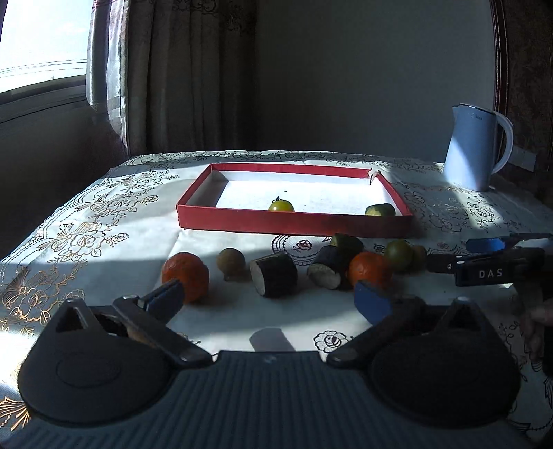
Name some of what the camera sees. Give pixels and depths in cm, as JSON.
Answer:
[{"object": "dark cut chunk", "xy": [275, 274], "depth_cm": 22.1}, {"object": "small brown fruit", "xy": [231, 259], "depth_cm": 24.7}, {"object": "red tray", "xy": [294, 222], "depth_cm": 31.3}, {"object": "tablecloth", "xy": [103, 221], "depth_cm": 33.8}, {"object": "yellow-green tomato", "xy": [280, 206], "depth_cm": 32.9}]

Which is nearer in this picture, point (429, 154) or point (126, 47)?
point (126, 47)

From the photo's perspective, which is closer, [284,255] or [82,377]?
[82,377]

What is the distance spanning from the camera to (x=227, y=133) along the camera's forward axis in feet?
3.925

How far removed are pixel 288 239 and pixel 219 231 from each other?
8.8 cm

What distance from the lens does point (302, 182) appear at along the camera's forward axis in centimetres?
47.5

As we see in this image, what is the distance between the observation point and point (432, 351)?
2.09 inches

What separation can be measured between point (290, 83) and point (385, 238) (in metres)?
1.199

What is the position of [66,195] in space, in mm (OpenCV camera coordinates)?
(-659, -75, 643)

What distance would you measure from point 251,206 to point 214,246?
112 mm

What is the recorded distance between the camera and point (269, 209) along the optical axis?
1.093ft

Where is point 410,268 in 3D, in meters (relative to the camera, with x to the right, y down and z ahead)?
(0.164, 0.058, 0.263)

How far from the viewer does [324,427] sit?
0.037m

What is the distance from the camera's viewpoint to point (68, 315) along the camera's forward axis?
0.070m

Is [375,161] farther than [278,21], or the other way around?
[278,21]

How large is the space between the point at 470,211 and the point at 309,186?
0.345 metres

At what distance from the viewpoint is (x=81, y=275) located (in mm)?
231

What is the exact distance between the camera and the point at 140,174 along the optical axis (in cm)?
53.2
